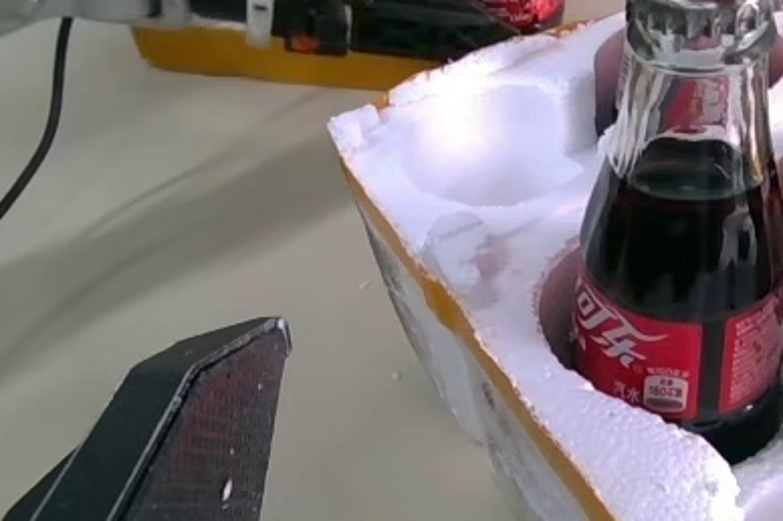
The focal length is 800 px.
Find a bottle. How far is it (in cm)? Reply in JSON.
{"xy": [679, 311], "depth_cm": 17.5}
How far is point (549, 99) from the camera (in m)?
0.288
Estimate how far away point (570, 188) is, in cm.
24.3
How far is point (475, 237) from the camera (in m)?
0.229
